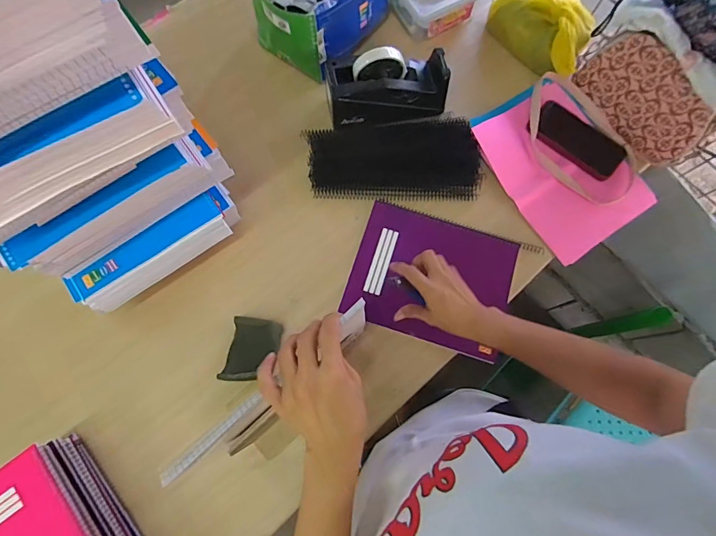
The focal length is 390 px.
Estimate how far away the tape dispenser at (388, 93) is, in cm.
64.0
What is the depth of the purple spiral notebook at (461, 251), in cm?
62.4
